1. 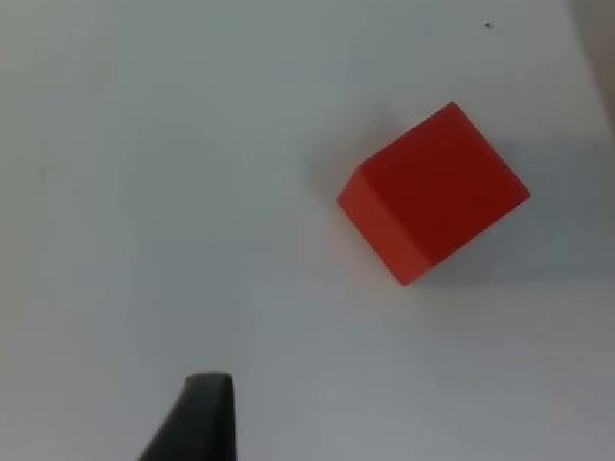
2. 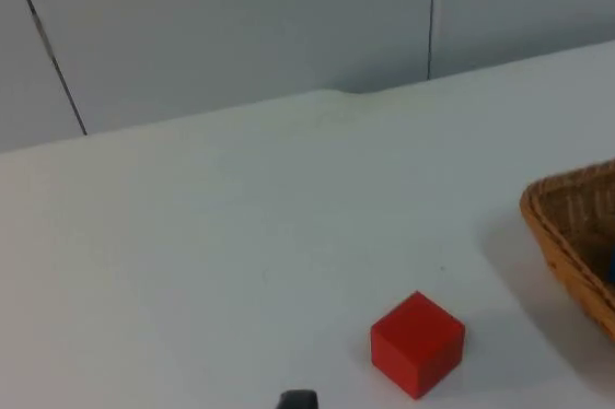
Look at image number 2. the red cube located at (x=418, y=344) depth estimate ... 18.2 in.
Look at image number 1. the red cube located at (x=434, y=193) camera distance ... 13.1 in.
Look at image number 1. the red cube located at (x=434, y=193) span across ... 2.5 in.
